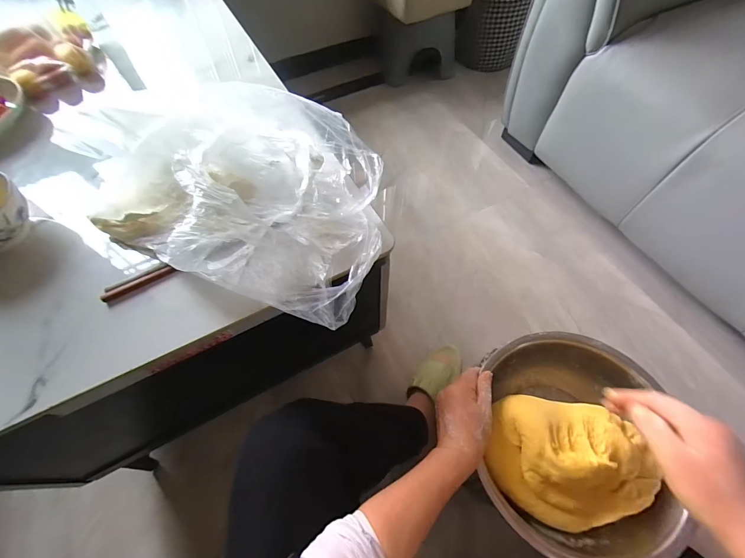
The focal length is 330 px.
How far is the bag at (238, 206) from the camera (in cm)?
40.7
